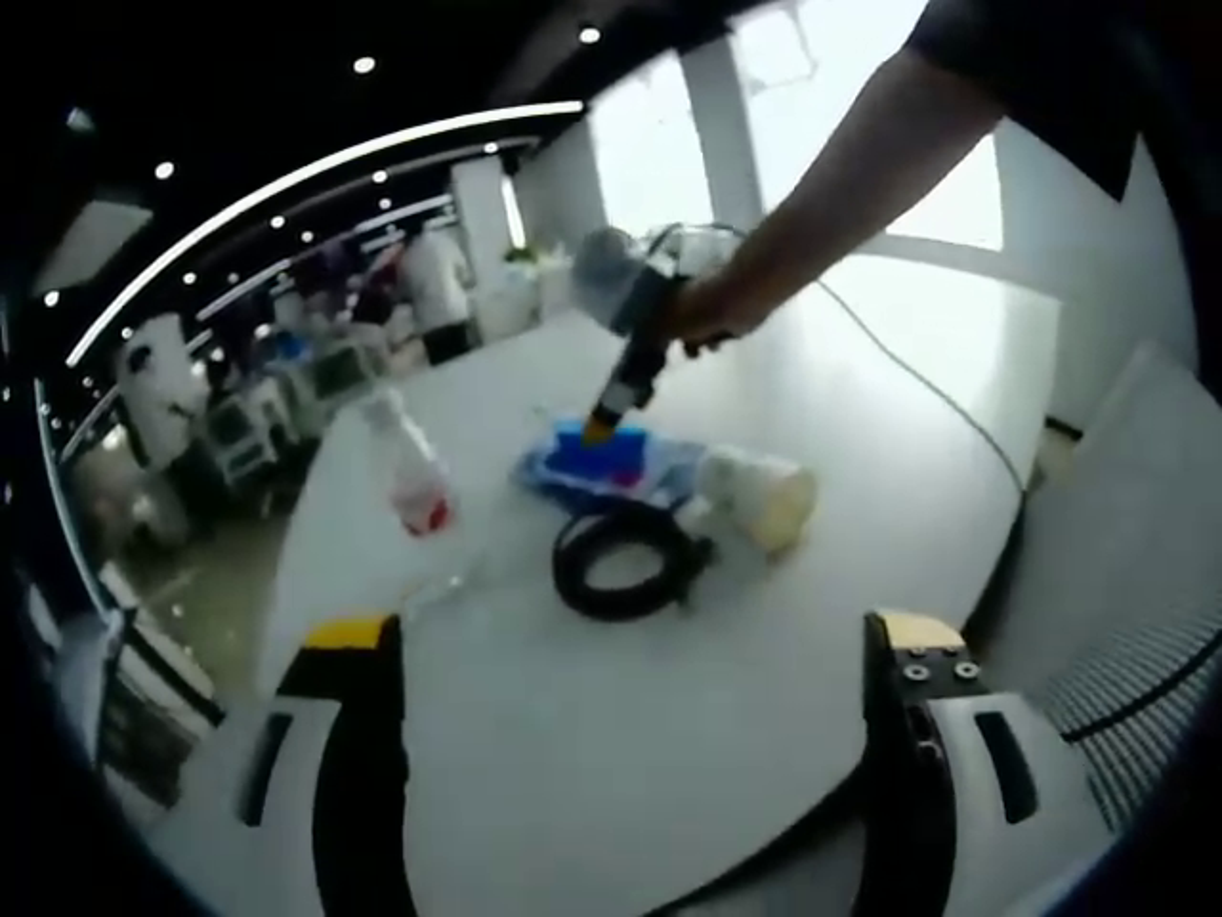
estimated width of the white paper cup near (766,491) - 57 mm
